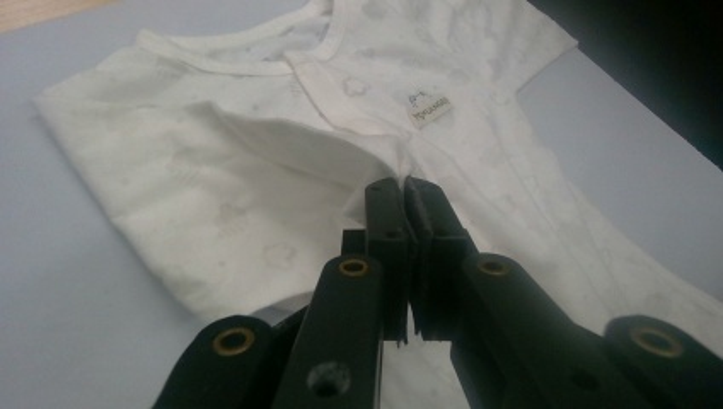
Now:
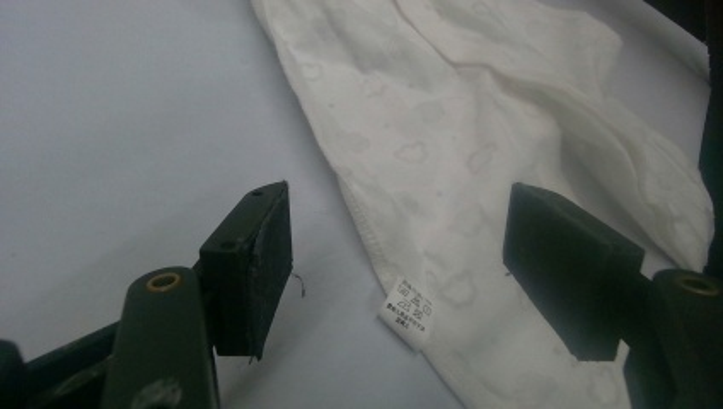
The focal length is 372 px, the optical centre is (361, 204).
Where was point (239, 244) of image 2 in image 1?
on the gripper
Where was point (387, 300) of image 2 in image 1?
out of view
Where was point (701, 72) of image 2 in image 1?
out of view
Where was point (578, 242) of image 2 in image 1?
on the gripper
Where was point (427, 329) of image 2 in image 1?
out of view
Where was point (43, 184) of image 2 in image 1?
out of view
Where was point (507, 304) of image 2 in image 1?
out of view
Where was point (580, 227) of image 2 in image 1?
on the gripper
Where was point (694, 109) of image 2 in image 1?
out of view
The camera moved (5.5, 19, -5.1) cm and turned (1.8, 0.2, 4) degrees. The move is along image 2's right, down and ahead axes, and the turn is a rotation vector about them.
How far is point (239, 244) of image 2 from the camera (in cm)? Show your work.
In image 1: it moves with the camera, so can't triangulate
Depth ≈ 7.0 cm
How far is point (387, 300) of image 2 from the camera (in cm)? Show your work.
In image 1: out of view, so can't triangulate
Depth ≈ 13.7 cm
